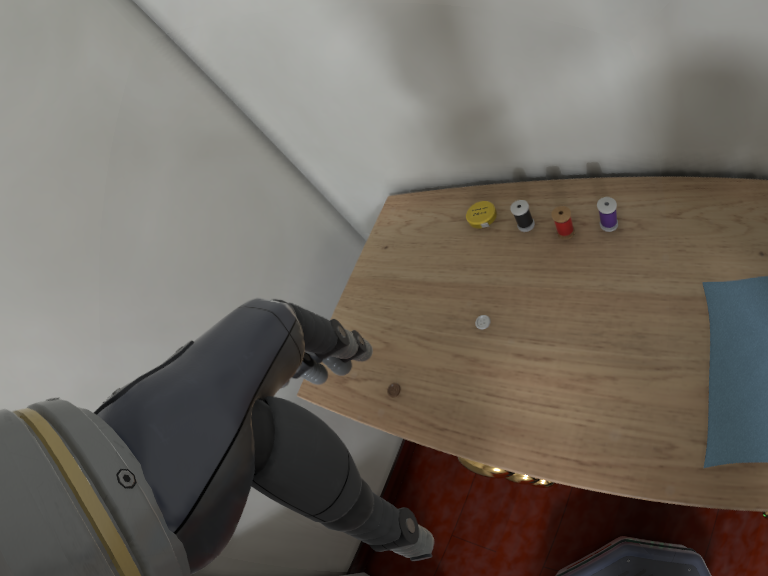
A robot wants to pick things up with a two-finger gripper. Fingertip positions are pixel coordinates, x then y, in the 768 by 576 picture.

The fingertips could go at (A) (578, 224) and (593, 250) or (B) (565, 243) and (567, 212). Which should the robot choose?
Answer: B

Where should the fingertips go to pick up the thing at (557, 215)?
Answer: [[549, 231], [580, 223]]

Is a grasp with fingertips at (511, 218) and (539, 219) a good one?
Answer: Yes

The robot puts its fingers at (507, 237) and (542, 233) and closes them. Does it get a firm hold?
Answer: No

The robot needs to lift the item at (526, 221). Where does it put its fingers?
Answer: [[510, 225], [539, 215]]

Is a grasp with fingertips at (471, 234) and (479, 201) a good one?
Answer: Yes

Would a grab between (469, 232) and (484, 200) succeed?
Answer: Yes

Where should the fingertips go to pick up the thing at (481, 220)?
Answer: [[464, 226], [502, 207]]

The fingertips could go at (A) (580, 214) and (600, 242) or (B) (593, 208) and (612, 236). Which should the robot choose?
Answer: B

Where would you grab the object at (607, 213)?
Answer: [[592, 220], [624, 218]]

